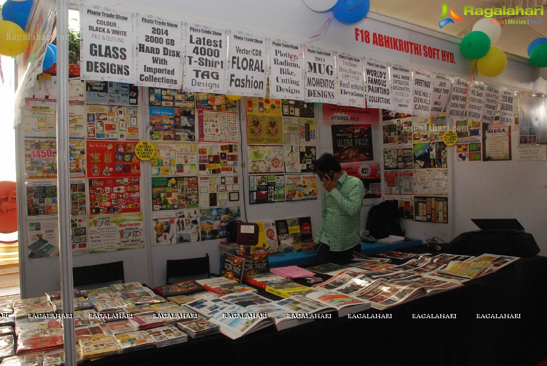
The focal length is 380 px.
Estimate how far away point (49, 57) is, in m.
2.656
